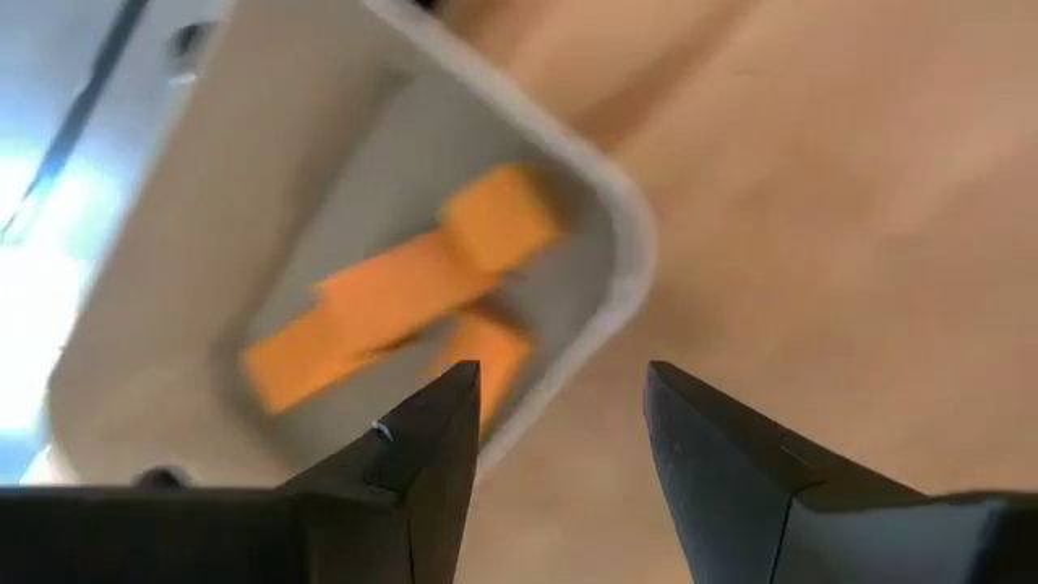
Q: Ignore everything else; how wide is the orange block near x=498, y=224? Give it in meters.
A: The breadth of the orange block near x=498, y=224 is about 0.033 meters.
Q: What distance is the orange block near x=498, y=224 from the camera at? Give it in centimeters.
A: From where the picture was taken, the orange block near x=498, y=224 is about 17.7 centimeters away.
